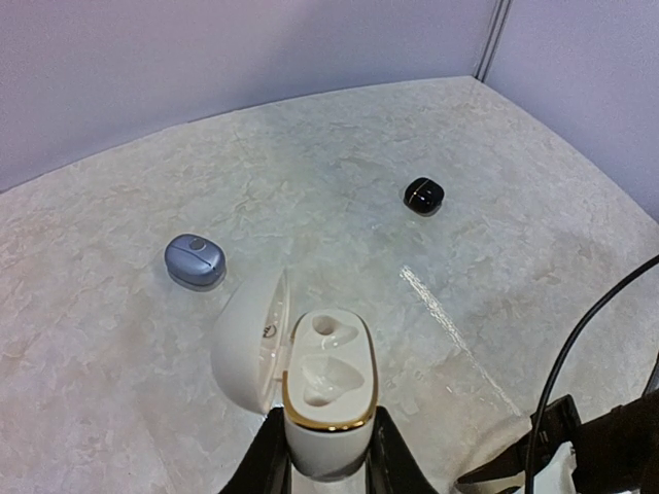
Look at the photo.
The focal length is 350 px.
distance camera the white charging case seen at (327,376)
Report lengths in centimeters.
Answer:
7.7cm
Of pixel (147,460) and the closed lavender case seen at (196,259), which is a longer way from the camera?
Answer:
the closed lavender case seen at (196,259)
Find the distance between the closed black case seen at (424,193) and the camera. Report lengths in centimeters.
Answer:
42.5cm
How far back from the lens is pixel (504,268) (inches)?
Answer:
15.4in
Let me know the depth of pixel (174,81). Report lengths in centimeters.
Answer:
46.8cm
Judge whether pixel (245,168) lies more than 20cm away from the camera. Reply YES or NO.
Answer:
YES
